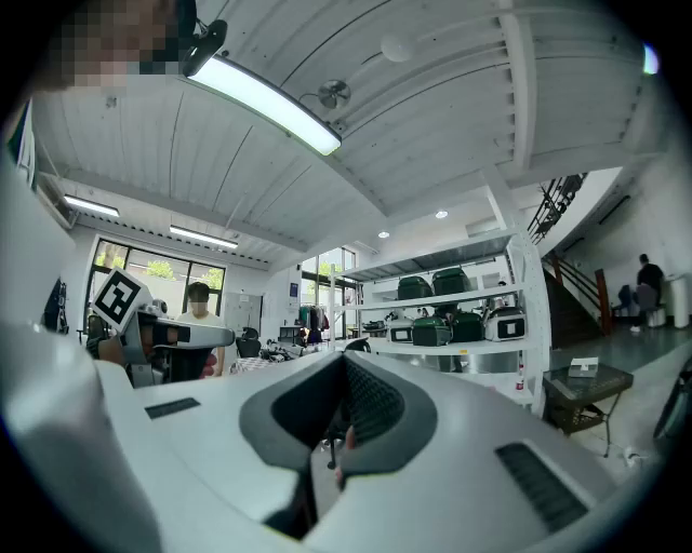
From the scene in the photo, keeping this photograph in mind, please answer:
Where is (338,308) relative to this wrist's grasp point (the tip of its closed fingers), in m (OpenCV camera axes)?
(-0.084, 0.387, 1.742)

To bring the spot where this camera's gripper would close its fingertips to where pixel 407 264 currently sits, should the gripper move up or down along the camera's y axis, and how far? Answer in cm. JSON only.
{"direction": "up", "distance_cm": 12.1}

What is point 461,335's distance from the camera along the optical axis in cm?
116.3

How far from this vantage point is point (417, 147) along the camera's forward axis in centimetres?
131.2

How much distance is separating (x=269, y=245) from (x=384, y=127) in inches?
124.62

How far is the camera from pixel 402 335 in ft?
5.022

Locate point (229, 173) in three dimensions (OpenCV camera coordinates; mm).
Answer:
(-1348, -1121, 1466)

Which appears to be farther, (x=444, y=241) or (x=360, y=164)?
(x=444, y=241)

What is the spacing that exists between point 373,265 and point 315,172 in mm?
1221

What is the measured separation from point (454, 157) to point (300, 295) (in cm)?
516.3

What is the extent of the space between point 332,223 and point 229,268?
124.43 inches

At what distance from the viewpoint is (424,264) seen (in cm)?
166.7

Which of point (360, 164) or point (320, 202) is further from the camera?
point (320, 202)

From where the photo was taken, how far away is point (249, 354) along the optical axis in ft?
6.130

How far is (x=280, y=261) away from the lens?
4.201 meters

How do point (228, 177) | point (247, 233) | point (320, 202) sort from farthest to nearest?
1. point (247, 233)
2. point (320, 202)
3. point (228, 177)

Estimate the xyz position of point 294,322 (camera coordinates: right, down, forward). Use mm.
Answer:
(-1651, 1647, 4874)

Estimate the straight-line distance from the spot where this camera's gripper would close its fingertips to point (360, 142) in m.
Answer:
1.742

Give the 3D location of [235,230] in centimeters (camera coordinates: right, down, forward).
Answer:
(-184.1, -65.9, 233.5)

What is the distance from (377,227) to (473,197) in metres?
1.348

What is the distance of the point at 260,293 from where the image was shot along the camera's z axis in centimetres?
425.6

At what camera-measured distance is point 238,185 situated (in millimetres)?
1669

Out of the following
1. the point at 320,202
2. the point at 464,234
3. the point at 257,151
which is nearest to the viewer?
the point at 257,151

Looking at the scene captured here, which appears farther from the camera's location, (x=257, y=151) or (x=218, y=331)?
(x=257, y=151)

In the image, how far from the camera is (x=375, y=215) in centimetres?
236.7

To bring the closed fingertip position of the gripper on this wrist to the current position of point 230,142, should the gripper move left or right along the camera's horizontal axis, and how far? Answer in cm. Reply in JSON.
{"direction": "left", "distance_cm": 109.8}

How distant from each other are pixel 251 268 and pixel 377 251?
211.36 inches
